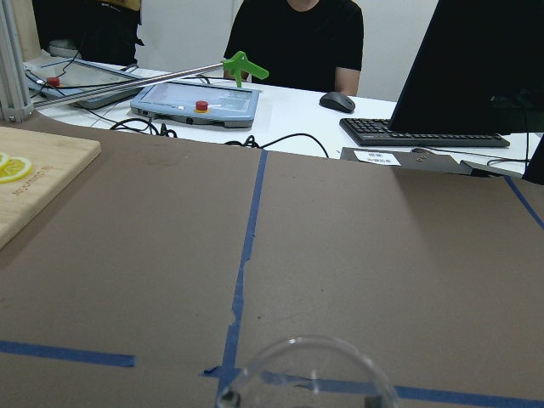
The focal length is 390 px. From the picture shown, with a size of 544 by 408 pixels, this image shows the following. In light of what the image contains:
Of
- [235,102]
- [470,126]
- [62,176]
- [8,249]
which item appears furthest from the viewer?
[235,102]

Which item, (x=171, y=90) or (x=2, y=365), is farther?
(x=171, y=90)

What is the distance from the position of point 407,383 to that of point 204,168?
1.233ft

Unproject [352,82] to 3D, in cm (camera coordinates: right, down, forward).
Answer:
(28.1, -42.5, 139.4)

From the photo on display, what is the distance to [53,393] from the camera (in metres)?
0.27

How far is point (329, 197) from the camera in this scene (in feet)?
1.77

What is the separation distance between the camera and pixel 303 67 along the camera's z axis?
1.39 meters

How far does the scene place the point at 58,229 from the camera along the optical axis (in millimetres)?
417

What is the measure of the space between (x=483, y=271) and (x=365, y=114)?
2.524 ft

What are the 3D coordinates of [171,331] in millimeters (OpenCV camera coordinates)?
(-85, 108, 329)

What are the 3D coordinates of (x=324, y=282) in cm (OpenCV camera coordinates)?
(5.2, 8.2, 40.1)

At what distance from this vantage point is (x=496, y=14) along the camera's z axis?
0.58 metres

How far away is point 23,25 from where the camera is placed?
1150 millimetres

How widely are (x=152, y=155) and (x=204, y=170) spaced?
0.08m

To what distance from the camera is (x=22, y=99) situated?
58.3 cm

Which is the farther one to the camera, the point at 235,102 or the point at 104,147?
the point at 235,102

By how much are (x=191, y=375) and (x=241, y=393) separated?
0.04m

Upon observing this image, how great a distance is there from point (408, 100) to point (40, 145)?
552 mm

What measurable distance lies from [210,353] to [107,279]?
0.13 m

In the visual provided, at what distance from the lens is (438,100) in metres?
0.65

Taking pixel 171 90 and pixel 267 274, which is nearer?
pixel 267 274

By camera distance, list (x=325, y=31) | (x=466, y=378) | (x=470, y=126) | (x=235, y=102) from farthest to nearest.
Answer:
1. (x=325, y=31)
2. (x=235, y=102)
3. (x=470, y=126)
4. (x=466, y=378)

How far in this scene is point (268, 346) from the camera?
328mm
